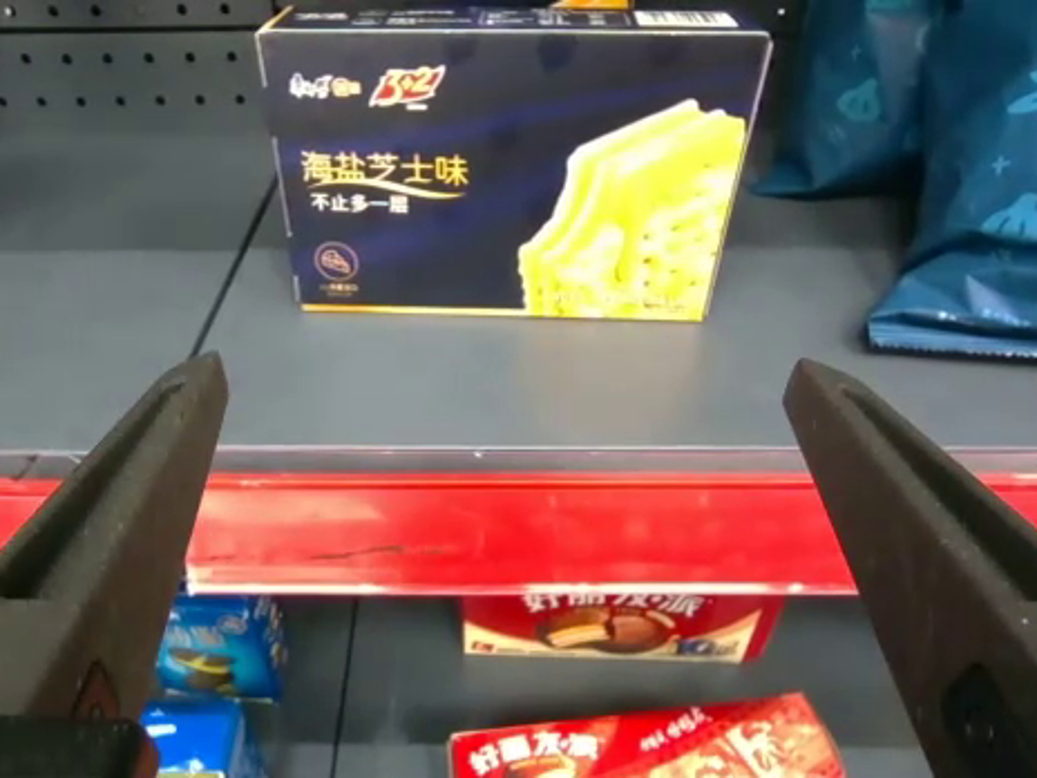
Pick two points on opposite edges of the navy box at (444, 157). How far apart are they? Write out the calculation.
Physical span ≈ 18.4 cm
Edges: (272, 153), (744, 166)
Apparent span = √((744 - 272)² + (166 - 153)²) = 472 px
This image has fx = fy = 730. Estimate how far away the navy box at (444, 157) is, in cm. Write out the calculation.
Distance = focal length · physical span / apparent span = 730 · 18.4 / 472 = 28.5 cm
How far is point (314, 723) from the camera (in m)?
0.60
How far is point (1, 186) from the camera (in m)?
0.40
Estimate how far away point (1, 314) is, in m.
0.31
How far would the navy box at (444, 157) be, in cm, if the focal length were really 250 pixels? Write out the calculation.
Distance = focal length · physical span / apparent span = 250 · 18.4 / 472 = 9.7 cm
